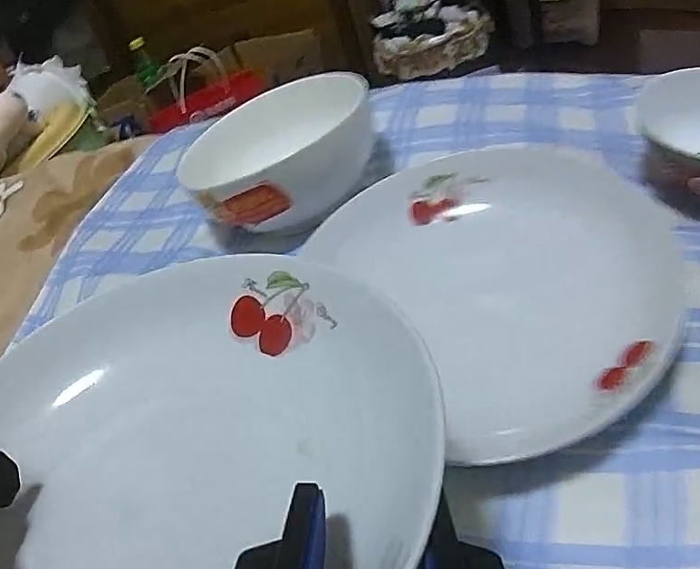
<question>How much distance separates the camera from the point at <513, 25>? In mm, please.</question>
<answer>1404</answer>
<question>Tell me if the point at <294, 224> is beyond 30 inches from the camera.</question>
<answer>No</answer>
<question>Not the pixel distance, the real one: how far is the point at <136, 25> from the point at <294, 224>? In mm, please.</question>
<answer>1449</answer>
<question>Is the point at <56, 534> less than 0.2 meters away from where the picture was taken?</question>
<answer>Yes</answer>
